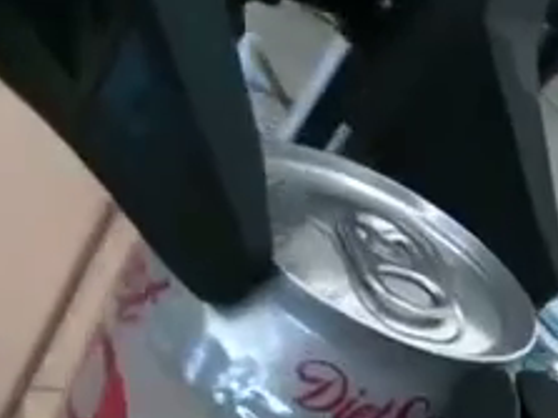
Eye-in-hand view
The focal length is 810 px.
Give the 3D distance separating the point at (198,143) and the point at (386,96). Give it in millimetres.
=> About 76 millimetres.
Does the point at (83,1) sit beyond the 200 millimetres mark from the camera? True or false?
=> False
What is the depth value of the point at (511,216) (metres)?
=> I'd estimate 0.165 metres.
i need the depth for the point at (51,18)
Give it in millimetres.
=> I'd estimate 139 millimetres.
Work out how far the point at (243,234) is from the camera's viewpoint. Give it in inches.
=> It's roughly 5.0 inches from the lens.
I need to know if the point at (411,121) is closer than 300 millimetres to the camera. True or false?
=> True
